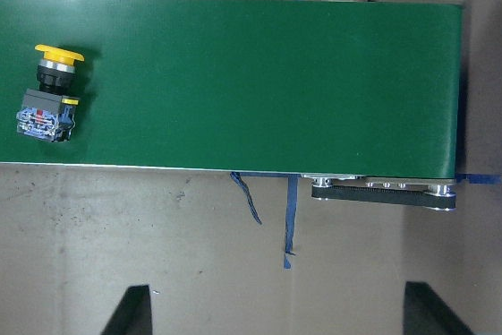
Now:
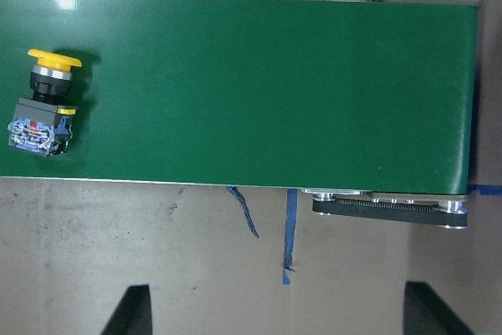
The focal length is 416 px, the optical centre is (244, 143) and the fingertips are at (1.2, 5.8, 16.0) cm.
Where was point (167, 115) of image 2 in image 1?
[163, 105]
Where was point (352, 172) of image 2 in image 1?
[346, 157]
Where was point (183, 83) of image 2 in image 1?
[178, 76]
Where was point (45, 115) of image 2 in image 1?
[50, 105]
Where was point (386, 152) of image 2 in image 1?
[378, 139]
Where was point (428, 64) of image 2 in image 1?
[417, 58]
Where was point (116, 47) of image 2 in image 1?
[116, 44]
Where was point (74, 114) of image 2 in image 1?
[77, 104]
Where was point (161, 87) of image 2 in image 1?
[157, 80]
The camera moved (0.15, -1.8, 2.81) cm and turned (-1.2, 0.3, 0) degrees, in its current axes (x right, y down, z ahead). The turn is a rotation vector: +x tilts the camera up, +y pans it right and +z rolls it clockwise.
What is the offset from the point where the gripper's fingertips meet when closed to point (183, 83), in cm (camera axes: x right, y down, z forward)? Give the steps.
Match in image 1: (178, 76)
Lens distortion: small
With the camera's turn undone = (178, 76) rotated by (1.2, -0.3, 0) degrees = (176, 67)
Shift in y = 67 - 83 = -16 px
Pixels from centre = 67 - 143 = -76 px
Depth = (focal length · move down - pixels from centre · move ahead) / shift = (416 · (-1.8) - (-76) · 2.81) / (-16) = (-748.8 - (-213.56)) / (-16) = -535.24 / (-16) = 33.5 cm
Right of the camera = (x - centre x) · depth / focal length = (183 - 244) · 33.5 / 416 = -4.9 cm
Down from the camera = (y - centre y) · depth / focal length = (83 - 143) · 33.5 / 416 = -4.8 cm
From the fingertips = (right, down, depth) - fingertips = (-4.9, -4.8, 33.5) - (1.2, 5.8, 16.0) = (-6.1, -10.6, 17.5) cm
Would closing now pinch that exact spot? no
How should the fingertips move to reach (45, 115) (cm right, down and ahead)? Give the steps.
Match in image 1: (50, 105)
Lens distortion: small
With the camera's turn undone = (50, 105) rotated by (1.2, -0.3, 0) degrees = (47, 96)
Shift in y = 96 - 115 = -19 px
Pixels from centre = 96 - 143 = -47 px
Depth = (focal length · move down - pixels from centre · move ahead) / shift = (416 · (-1.8) - (-47) · 2.81) / (-19) = (-748.8 - (-132.07)) / (-19) = -616.73 / (-19) = 32.5 cm
Right of the camera = (x - centre x) · depth / focal length = (45 - 244) · 32.5 / 416 = -15.5 cm
Down from the camera = (y - centre y) · depth / focal length = (115 - 143) · 32.5 / 416 = -2.2 cm
From the fingertips = (right, down, depth) - fingertips = (-15.5, -2.2, 32.5) - (1.2, 5.8, 16.0) = (-16.7, -8.0, 16.5) cm
Would closing now pinch that exact spot? no
